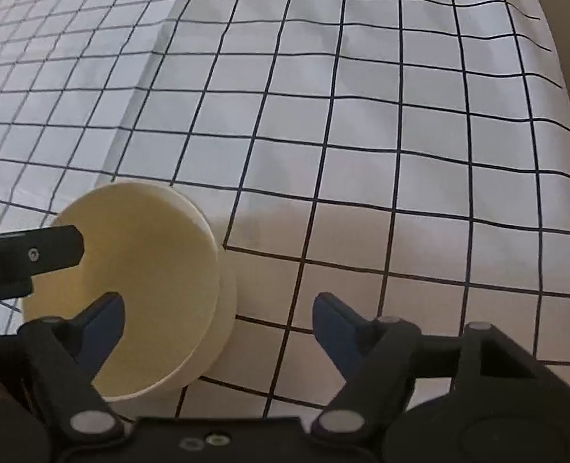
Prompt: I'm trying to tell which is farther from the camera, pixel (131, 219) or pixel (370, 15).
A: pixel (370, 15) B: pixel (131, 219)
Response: A

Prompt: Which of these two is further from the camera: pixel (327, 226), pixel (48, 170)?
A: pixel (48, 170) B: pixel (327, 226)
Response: A

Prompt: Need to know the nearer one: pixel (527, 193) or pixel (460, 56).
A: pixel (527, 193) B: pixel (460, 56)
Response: A

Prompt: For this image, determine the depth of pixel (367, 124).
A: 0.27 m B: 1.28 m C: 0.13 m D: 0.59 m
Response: A

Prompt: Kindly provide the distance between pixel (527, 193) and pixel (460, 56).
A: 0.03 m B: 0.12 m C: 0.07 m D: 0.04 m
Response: B

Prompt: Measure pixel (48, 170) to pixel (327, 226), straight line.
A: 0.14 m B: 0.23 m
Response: B

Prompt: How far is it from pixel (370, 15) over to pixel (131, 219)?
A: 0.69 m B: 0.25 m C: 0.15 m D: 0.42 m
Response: B

